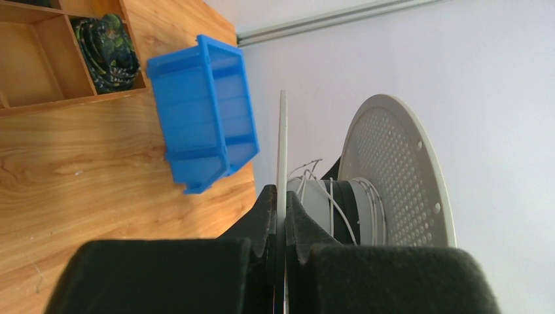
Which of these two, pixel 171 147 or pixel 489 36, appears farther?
pixel 489 36

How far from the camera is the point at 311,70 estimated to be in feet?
2.77

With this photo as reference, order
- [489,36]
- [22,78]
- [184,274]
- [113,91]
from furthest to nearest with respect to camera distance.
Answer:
[489,36] > [113,91] > [22,78] > [184,274]

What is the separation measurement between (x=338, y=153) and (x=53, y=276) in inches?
27.66

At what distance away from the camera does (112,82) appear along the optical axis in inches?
12.82

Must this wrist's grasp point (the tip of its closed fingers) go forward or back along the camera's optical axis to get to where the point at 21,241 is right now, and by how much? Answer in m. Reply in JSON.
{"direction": "forward", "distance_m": 0.117}

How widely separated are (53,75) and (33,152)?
8.8 centimetres

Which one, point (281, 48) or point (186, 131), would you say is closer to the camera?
point (186, 131)

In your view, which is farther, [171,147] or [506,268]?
[506,268]

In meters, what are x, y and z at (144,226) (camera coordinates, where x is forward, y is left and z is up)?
(0.414, 0.203, -0.098)

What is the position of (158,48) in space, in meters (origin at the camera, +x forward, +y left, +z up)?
(0.480, 0.213, 0.190)

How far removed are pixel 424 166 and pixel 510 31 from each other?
0.85 metres

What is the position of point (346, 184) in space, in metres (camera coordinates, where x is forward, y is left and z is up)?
(0.183, -0.041, -0.016)

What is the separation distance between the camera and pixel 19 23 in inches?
10.97

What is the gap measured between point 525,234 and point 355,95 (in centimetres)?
58.5

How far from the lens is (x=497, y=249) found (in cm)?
76.2

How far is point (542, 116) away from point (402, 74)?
356mm

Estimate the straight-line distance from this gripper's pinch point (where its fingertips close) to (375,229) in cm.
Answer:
5.9

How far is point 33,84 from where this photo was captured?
28.6 cm

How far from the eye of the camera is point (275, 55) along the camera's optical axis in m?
0.87

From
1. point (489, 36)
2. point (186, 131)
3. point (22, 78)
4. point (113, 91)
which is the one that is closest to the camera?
point (22, 78)

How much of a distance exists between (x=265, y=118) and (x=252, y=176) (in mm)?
195

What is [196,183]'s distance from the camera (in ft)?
1.55

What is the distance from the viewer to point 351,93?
2.696 ft

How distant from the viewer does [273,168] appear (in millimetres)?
902

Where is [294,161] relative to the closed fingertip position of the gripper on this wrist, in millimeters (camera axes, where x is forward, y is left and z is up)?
(733, -39, 12)

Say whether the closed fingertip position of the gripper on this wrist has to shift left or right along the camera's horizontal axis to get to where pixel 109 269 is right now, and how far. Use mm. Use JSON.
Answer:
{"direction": "left", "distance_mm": 19}
